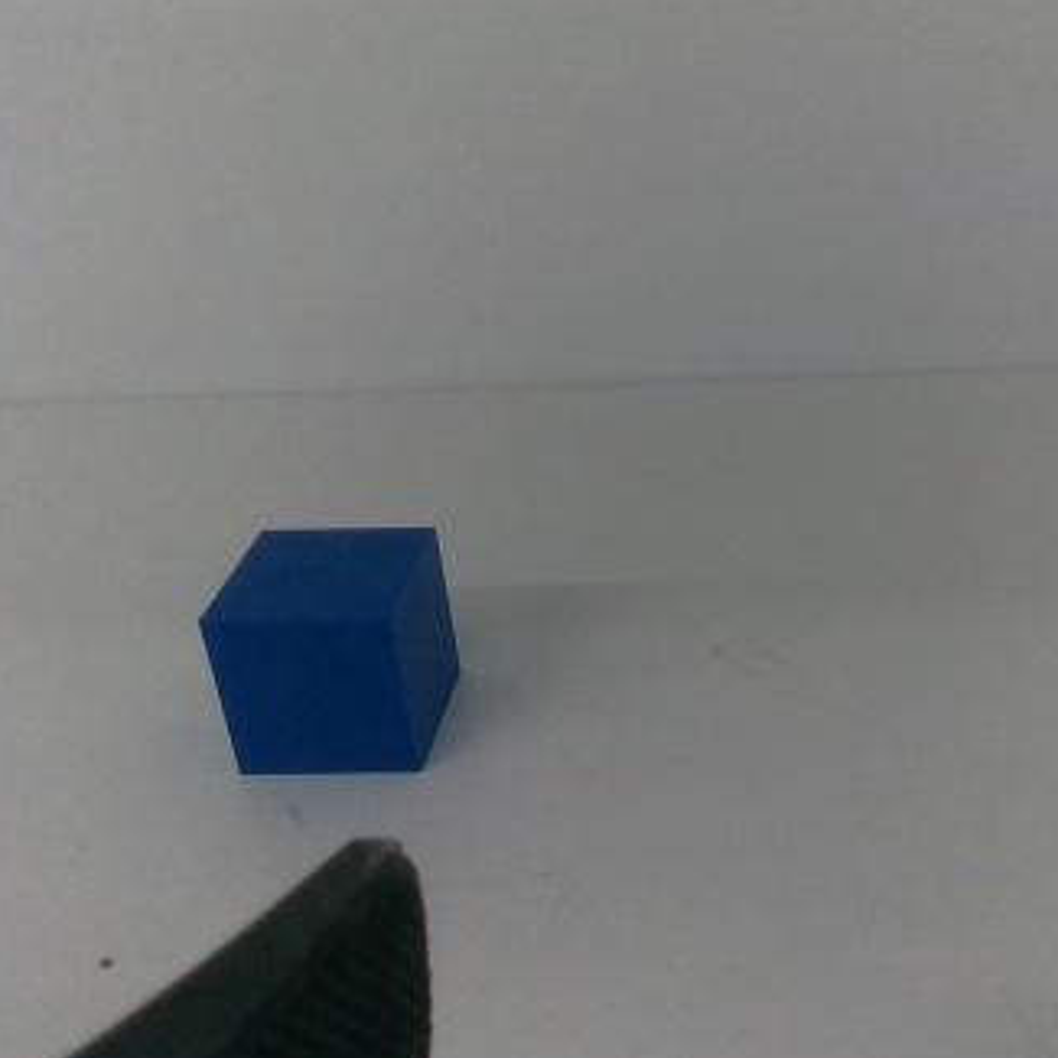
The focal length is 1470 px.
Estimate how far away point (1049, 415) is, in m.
0.603
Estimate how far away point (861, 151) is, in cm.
60.6
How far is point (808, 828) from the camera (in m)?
0.387
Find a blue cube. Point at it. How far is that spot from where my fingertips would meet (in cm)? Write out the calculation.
Where the fingertips would meet: pixel (828, 936), depth ≈ 11.9 cm
Blue cube: pixel (330, 629), depth ≈ 38.8 cm
Forward = object depth − fingertip depth = 38.8 − 11.9 = 26.9 cm
Right of the fingertips ≈ -11.6 cm
Down from the fingertips ≈ -0.9 cm
Straight-line distance = √(forward² + right² + down²) = √(26.9² + (-11.6)² + (-0.9)²) = 29.3 cm
